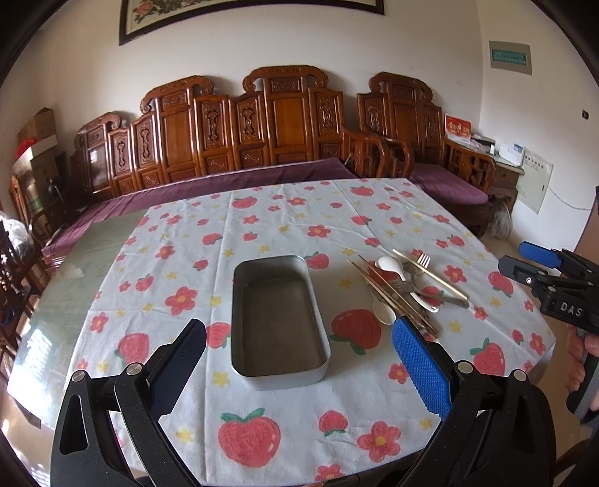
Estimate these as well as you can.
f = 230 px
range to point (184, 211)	67.1 centimeters.
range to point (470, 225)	107.0 centimeters.
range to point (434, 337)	30.5 centimeters.
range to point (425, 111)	123.7 centimeters.
